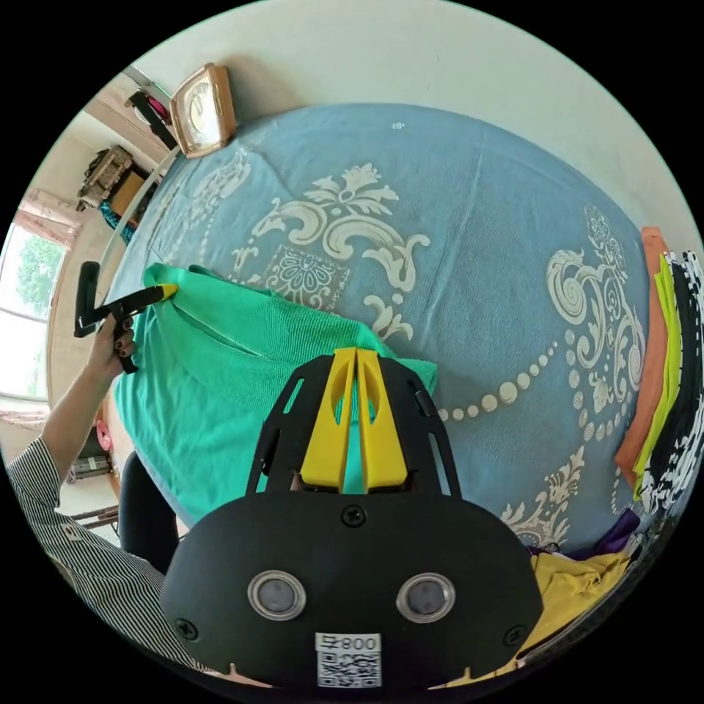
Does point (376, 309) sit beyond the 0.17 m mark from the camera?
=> Yes.
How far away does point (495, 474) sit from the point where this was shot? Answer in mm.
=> Depth: 212 mm.
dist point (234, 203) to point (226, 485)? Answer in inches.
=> 24.8 in
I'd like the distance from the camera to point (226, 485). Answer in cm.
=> About 27.1 cm from the camera.
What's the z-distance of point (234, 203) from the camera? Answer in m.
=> Point (234, 203) sits about 0.386 m away.
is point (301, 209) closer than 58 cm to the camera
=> Yes.
